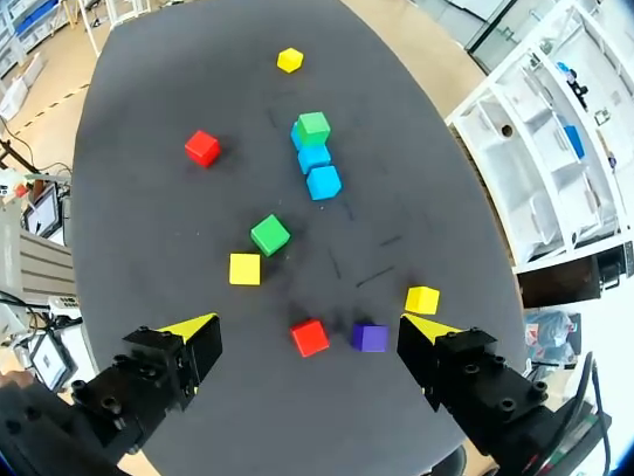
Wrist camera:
Input: With the gripper opened to 17 mm, will the green cube at pixel x=270, y=234 fit between the fingers? Yes or no?
Output: No
Input: how far apart the purple cube at pixel x=370, y=338 and the green cube at pixel x=270, y=234
Output: 155 mm
